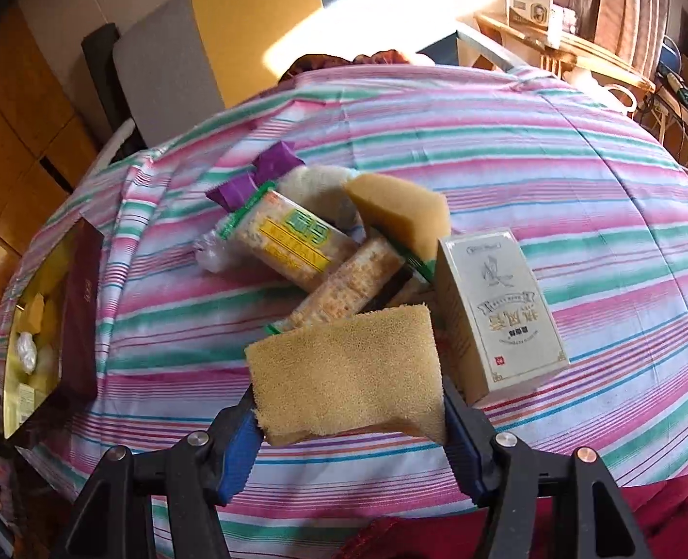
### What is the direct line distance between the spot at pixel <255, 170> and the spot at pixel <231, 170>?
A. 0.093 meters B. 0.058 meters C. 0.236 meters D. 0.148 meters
B

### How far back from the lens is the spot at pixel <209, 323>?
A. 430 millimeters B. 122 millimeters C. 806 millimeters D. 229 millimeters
D

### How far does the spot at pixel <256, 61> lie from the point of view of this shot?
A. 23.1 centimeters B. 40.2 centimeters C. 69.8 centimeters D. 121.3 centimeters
C

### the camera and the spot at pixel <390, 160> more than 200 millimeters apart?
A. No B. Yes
B

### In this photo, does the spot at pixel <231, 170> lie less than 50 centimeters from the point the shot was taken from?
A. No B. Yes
B

